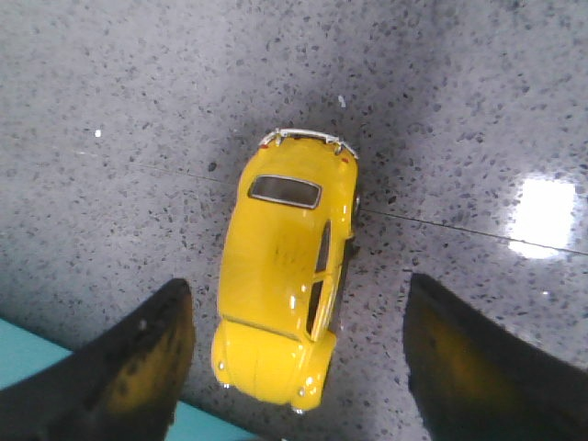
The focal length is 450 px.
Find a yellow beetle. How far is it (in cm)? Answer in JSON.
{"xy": [290, 229], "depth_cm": 15.1}
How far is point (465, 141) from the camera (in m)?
0.17
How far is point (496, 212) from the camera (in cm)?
16.7
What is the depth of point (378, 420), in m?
0.18
